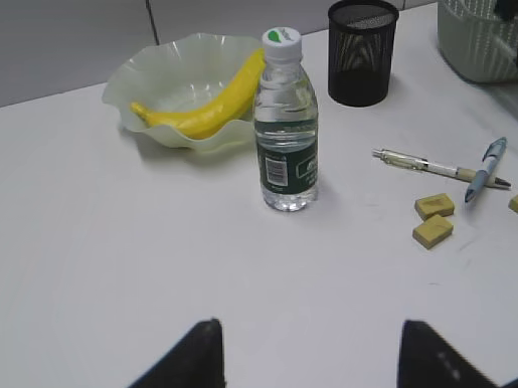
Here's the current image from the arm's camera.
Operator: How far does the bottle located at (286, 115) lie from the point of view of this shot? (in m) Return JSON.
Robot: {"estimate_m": 0.416}
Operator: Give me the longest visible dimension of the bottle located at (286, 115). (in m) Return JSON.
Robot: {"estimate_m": 0.170}
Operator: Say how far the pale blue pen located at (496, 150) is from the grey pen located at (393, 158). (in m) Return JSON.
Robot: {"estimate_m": 0.107}
